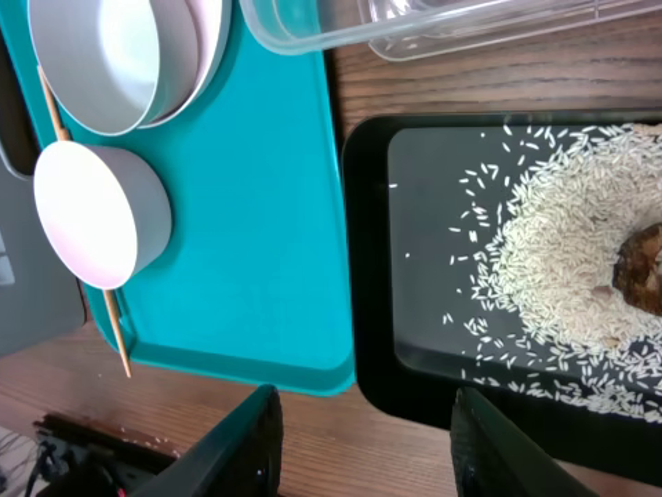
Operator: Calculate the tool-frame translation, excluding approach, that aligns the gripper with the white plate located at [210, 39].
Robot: 102 millimeters left, 74 millimeters up
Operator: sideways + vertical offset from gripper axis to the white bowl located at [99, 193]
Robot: 213 millimeters left, 38 millimeters down
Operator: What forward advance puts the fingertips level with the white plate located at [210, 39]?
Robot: approximately 248 millimeters
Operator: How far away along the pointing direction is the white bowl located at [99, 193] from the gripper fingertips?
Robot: approximately 268 millimeters
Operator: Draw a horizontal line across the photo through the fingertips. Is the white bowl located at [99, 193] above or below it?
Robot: above
